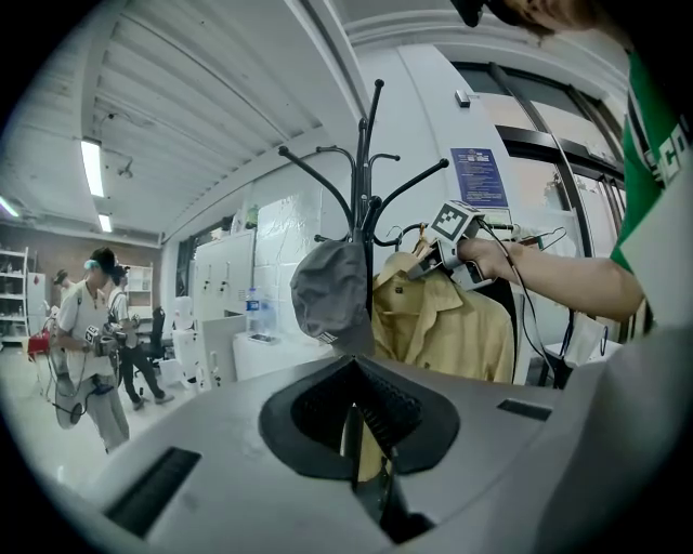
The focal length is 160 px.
[request] What would a ruler say the grey cap located at x=330, y=292 is, lengthwise, in centimeters? Digits only.
[reply] 19.8
[request] Determine the physical width of the grey cap located at x=330, y=292. Measure in centimeters. Digits only.
[reply] 13.4
[request] The grey cap located at x=330, y=292 is how far from the camera, in centimeters? Digits only.
[reply] 30.2
